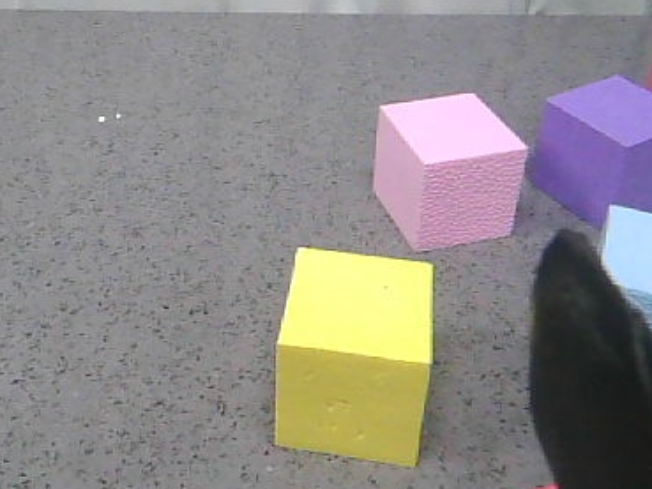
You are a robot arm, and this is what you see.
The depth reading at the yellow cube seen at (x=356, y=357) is 34.3 cm.
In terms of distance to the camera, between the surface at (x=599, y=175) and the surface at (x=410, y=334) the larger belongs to the surface at (x=599, y=175).
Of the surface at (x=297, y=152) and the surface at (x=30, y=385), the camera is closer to the surface at (x=30, y=385).
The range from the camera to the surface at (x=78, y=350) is 41.9 cm.
